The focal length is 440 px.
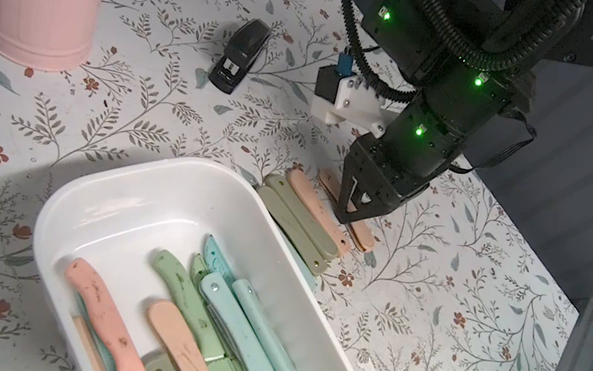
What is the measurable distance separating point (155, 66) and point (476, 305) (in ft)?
1.465

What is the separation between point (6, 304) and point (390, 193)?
30.5cm

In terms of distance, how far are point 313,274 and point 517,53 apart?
0.756 ft

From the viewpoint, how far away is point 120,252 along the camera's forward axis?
1.073ft

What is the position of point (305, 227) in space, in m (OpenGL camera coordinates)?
(0.009, -0.041, -0.436)

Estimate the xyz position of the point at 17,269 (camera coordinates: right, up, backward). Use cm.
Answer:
(-18.7, -5.3, -28.5)

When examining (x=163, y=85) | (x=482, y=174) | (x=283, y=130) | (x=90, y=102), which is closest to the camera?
(x=90, y=102)

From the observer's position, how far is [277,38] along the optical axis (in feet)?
1.959

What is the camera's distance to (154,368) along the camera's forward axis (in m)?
0.287

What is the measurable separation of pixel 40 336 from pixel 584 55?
398 millimetres

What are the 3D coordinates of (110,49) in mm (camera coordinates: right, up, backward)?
(-178, 118, -432)

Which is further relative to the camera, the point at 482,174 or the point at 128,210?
the point at 482,174

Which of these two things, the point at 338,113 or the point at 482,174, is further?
the point at 482,174

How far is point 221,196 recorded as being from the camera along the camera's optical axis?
0.363m

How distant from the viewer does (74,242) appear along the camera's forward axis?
0.302 m

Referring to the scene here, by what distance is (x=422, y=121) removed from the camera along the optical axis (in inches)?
14.65

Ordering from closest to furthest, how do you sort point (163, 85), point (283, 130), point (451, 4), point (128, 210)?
point (128, 210) < point (451, 4) < point (163, 85) < point (283, 130)

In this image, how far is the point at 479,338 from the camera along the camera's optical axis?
1.653ft

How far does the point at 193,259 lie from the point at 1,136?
0.541 ft

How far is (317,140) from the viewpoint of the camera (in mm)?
533

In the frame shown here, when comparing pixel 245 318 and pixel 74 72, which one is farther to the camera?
pixel 74 72

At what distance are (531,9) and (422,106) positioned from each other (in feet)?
0.308

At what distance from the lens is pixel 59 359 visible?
268 millimetres
